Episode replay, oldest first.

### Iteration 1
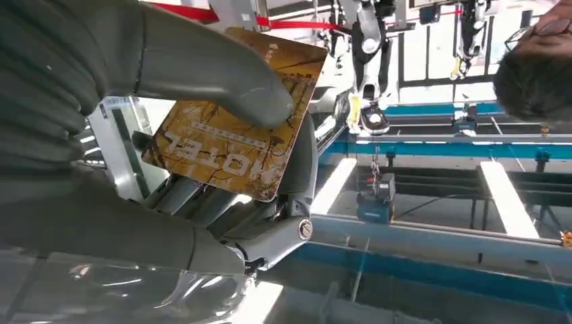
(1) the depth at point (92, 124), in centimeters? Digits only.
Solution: 359
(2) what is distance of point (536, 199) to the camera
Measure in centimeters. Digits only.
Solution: 297
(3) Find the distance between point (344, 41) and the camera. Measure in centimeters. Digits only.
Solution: 657
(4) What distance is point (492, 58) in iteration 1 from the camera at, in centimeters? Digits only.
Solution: 659

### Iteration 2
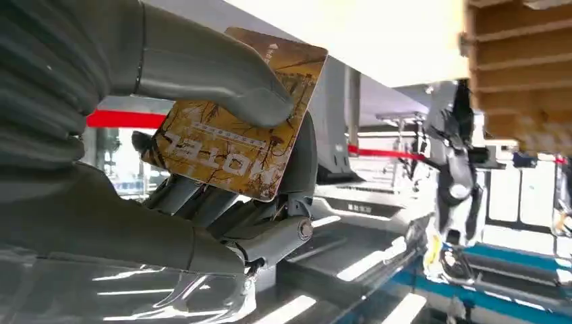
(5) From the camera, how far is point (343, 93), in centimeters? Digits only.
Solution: 154
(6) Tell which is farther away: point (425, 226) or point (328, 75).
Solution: point (425, 226)
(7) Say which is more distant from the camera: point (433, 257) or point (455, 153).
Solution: point (433, 257)
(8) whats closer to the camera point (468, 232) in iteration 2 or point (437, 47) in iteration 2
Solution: point (437, 47) in iteration 2
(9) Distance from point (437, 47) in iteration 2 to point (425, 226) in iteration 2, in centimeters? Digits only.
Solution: 547

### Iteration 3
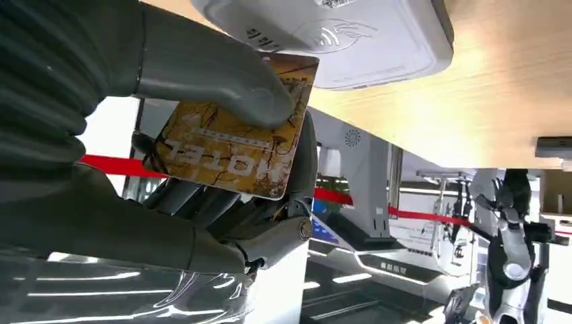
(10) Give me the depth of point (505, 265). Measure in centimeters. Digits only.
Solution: 151
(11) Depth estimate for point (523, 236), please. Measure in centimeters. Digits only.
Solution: 151
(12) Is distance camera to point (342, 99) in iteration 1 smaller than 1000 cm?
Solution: Yes
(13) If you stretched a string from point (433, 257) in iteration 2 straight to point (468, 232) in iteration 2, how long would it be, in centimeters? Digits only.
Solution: 34
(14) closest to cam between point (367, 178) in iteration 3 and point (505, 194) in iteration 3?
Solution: point (367, 178) in iteration 3
